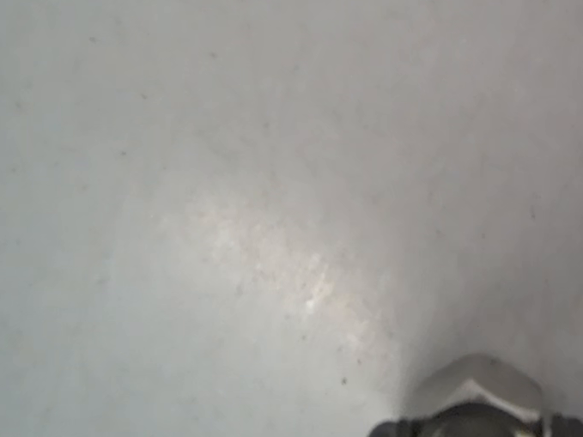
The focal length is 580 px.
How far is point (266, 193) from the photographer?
3.93 inches

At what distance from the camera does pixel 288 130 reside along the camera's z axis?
0.310 ft

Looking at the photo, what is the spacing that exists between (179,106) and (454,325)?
0.06 meters

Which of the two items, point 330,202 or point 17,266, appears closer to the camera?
point 330,202

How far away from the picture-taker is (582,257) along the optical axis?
3.28 inches

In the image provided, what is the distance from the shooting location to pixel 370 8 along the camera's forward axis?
83 millimetres

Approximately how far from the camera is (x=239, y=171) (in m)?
0.10

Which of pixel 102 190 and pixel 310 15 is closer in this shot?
pixel 310 15

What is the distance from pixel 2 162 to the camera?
11.6 cm

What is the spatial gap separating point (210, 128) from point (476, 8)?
4.6cm

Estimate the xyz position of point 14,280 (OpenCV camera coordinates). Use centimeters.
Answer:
(-4.4, 0.8, 12.4)

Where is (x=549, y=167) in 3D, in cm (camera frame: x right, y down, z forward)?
(3.8, -0.6, 8.1)

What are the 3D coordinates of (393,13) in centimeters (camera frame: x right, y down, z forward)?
(1.4, -2.8, 8.2)

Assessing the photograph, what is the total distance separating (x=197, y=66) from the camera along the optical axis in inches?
3.80

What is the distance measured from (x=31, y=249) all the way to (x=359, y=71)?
0.214 ft

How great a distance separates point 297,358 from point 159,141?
0.04 meters

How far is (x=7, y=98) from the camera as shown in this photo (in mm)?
111

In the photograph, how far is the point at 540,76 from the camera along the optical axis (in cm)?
7.7

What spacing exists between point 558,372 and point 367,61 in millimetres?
57

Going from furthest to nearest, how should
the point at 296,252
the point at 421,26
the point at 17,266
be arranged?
1. the point at 17,266
2. the point at 296,252
3. the point at 421,26

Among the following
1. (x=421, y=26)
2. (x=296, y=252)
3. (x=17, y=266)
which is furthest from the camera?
(x=17, y=266)

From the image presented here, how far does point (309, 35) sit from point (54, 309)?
66 millimetres

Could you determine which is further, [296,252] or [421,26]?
[296,252]
